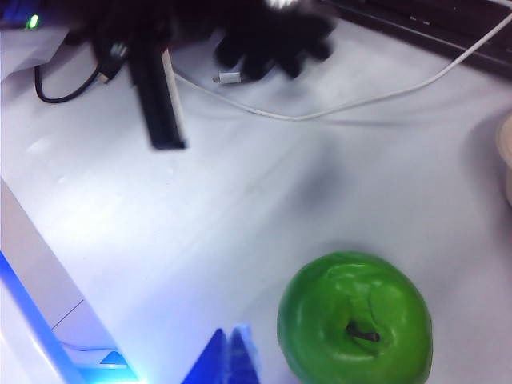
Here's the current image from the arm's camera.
(1) If the hand keeps moving straight where it points, how far until the fingertips are level with the apple seen at (354, 324)?
(A) 57 mm
(B) 13 mm
(C) 120 mm
(D) 27 mm
Solution: (A)
(2) How far should the hand move laterally to line up with the apple seen at (354, 324)?
(A) left 54 mm
(B) right 54 mm
Solution: (B)
